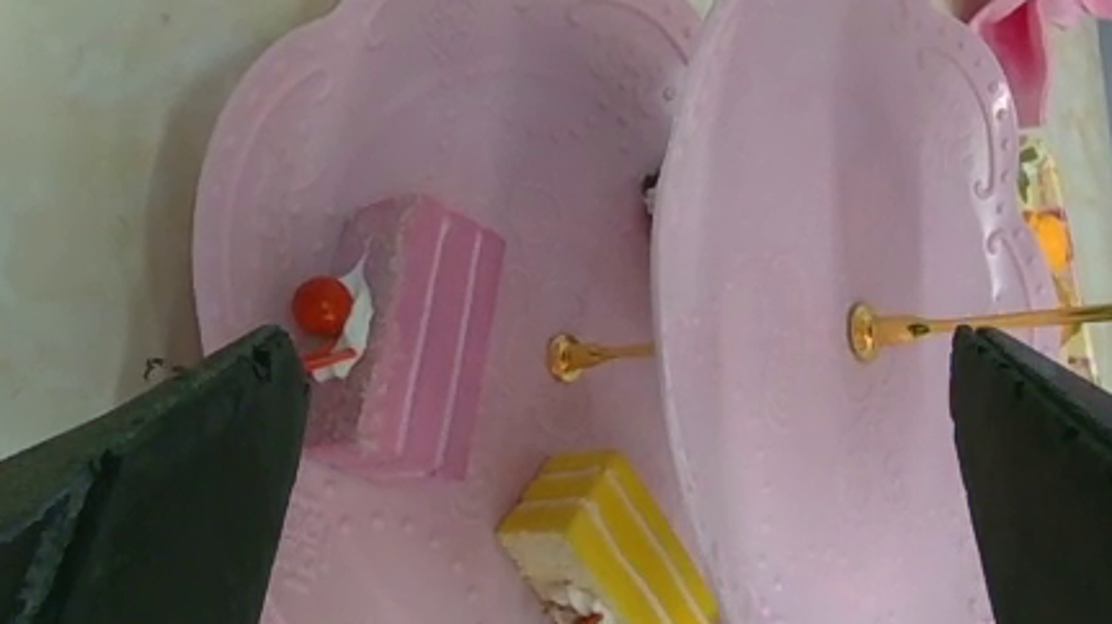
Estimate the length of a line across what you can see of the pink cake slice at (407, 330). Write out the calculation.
True span ≈ 6.7 cm
Opposite edges: (383, 478), (429, 201)
Span in the image = √((429 - 383)² + (478 - 201)²) = 281 px
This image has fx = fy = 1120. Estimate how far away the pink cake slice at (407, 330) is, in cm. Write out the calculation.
Distance = focal length · true span / span in the image = 1120 · 6.7 / 281 = 26.7 cm
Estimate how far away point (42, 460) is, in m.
0.098
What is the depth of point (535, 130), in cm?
34.8
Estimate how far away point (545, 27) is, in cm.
35.1
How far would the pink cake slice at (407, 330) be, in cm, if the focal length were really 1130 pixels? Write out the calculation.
Distance = focal length · true span / span in the image = 1130 · 6.7 / 281 = 26.9 cm
